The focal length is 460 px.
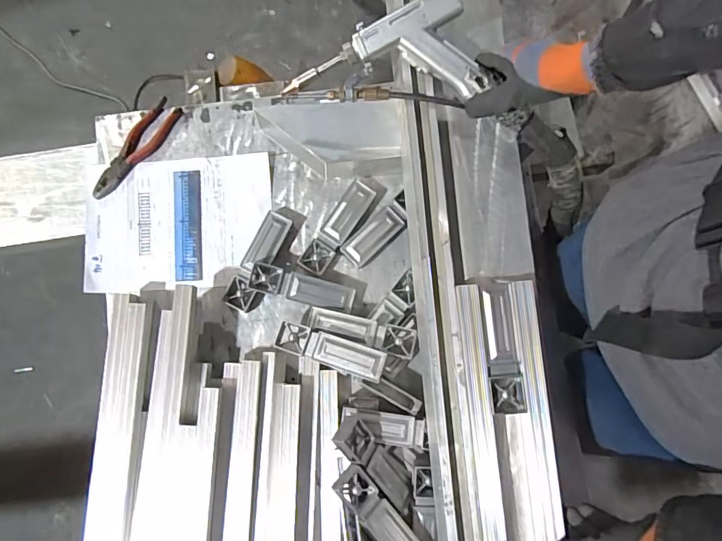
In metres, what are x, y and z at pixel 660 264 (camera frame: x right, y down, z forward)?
(0.272, -0.005, 0.442)

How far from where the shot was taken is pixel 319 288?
26.41 inches

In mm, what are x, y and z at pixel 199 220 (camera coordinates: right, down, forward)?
(-250, -77, 704)

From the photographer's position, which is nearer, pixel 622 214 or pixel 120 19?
pixel 622 214

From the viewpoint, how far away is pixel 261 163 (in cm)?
72.4

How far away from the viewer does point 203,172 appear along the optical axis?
714mm

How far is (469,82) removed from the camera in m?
0.585

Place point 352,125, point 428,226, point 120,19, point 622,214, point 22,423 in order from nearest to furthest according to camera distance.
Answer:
point 622,214
point 428,226
point 352,125
point 22,423
point 120,19

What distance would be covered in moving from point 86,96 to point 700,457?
1.626 meters

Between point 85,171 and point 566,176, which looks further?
point 85,171

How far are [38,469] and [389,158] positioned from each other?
1.223 meters

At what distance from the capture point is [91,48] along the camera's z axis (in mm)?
1388

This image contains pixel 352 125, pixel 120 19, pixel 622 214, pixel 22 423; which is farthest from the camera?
pixel 120 19

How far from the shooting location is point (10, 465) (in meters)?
1.154

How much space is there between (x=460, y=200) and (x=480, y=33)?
0.769ft

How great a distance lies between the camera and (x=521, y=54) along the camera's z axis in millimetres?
541

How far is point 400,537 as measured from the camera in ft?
1.927

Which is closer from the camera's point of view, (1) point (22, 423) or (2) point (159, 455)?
(2) point (159, 455)

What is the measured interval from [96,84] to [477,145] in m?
1.276

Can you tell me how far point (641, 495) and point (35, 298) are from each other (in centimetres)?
166.7

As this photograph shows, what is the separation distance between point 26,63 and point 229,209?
3.835ft

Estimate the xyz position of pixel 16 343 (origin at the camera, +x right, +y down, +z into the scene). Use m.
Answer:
(-0.948, 0.203, 1.208)

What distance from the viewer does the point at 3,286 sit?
1.206m
